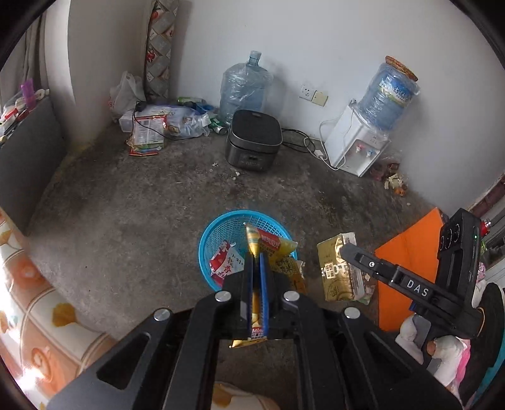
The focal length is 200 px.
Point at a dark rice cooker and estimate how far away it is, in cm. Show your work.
Location: (255, 134)
Edge pixels: (227, 135), (279, 146)
Apparent span = √((279 - 227)² + (146 - 135)²) = 53 px
Physical span ≈ 22.5 cm
Depth = focal length × physical span / apparent span = 200 × 22.5 / 53 = 84.9 cm
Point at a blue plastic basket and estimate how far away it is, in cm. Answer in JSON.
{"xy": [228, 226], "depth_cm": 55.3}
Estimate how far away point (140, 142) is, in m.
0.826
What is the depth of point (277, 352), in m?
0.541
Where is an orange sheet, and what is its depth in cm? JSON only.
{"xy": [414, 248], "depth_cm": 61.3}
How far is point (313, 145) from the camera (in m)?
1.211
